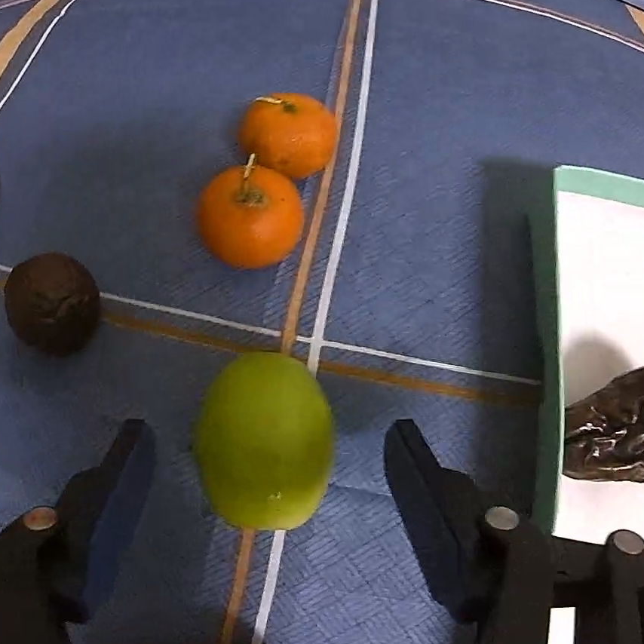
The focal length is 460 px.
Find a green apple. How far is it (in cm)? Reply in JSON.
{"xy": [265, 425], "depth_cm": 11.3}
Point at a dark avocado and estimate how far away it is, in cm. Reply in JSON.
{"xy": [51, 296], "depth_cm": 14.2}
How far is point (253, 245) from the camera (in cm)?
14.5
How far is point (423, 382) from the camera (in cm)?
14.2
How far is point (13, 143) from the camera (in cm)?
20.3
